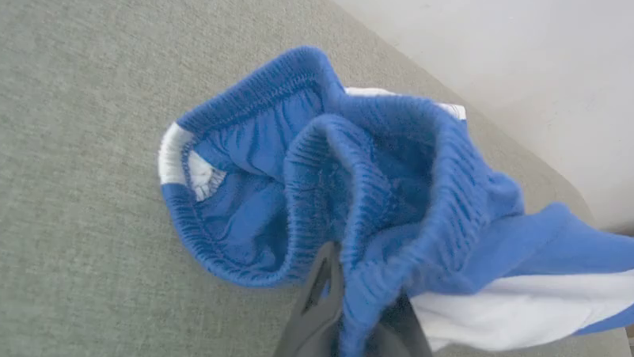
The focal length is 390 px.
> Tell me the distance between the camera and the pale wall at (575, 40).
Maybe 47.9 centimetres.
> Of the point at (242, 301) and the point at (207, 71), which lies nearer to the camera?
The point at (242, 301), by the look of it.
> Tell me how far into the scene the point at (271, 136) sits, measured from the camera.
15.4 centimetres, roughly.
